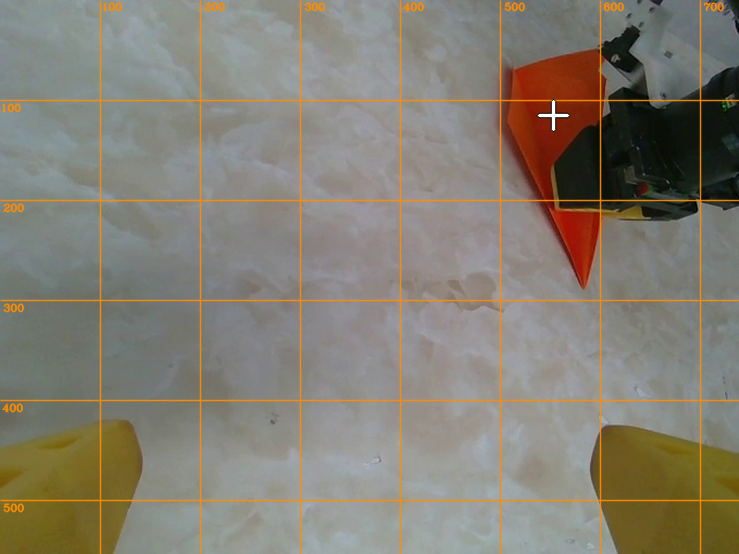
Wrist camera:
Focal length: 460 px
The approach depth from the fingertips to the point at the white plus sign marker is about 32 cm.
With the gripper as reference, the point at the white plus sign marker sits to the right.
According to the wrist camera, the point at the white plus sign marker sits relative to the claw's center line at 3 cm up.
